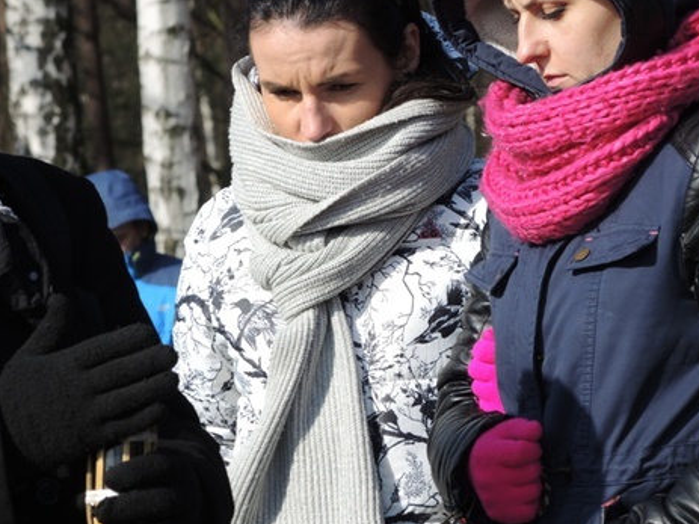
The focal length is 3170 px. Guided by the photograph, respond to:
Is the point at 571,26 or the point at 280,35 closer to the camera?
the point at 571,26

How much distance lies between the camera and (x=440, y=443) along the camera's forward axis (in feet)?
19.5

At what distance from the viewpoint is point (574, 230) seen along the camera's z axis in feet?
18.0

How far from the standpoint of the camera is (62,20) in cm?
1982

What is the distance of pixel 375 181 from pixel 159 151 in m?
12.6

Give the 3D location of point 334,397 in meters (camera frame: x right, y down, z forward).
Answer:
(-0.03, 0.30, 6.99)

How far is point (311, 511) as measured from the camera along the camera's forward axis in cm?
697

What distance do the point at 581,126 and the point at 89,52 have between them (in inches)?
1271

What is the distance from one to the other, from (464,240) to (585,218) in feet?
5.51

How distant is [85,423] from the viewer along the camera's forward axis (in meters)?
4.61

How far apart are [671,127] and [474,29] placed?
129cm

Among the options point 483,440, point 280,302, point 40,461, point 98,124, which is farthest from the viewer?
point 98,124

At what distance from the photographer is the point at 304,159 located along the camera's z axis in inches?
284

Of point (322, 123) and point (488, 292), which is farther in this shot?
point (322, 123)

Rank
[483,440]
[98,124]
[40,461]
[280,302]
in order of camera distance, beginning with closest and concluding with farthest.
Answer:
[40,461]
[483,440]
[280,302]
[98,124]

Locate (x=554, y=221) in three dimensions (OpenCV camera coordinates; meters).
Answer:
(0.35, -0.07, 5.47)

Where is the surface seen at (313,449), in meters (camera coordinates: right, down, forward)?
(-0.08, 0.41, 7.00)

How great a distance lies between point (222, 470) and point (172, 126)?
46.3 feet

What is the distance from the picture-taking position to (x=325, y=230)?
7.18 metres

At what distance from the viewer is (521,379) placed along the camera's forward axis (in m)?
5.63

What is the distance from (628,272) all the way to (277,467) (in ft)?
6.51

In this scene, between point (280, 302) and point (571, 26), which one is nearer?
point (571, 26)

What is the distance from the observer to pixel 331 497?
6.91 metres
